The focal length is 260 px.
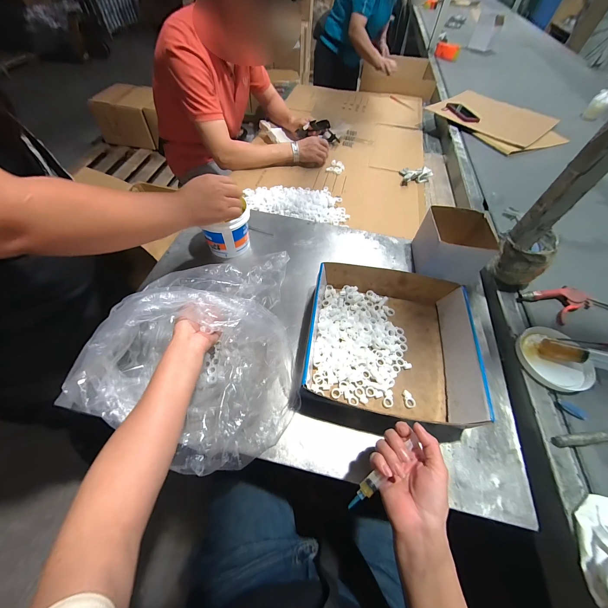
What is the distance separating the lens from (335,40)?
5.965 feet

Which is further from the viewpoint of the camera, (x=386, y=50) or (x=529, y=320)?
(x=386, y=50)

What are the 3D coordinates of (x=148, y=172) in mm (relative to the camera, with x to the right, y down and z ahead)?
(-1291, -1090, 2127)

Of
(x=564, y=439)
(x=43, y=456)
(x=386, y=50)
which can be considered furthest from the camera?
(x=386, y=50)

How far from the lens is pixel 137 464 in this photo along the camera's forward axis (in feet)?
0.951

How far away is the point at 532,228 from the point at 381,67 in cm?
165.4

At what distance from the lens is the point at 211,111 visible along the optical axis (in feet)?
2.821

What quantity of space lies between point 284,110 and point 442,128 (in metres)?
0.805

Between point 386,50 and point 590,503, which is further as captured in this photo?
point 386,50

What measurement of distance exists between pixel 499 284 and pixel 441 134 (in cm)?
106.9

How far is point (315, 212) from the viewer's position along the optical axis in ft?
2.661

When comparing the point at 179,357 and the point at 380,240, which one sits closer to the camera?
the point at 179,357

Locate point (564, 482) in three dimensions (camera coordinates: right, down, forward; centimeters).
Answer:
(40.8, 28.0, 40.3)

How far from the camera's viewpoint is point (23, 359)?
0.435 metres

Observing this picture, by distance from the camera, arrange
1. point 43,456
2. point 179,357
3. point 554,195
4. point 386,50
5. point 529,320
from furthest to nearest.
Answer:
point 386,50
point 43,456
point 529,320
point 554,195
point 179,357

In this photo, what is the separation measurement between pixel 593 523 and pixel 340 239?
2.239 feet

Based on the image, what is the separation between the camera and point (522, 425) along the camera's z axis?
46.5cm

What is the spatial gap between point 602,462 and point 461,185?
2.875 ft

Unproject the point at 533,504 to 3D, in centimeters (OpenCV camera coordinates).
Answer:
(36.4, 31.8, 40.7)

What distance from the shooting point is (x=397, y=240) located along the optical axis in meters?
0.757

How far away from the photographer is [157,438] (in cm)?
31.1

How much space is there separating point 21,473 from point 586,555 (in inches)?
62.45

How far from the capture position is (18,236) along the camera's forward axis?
283 millimetres
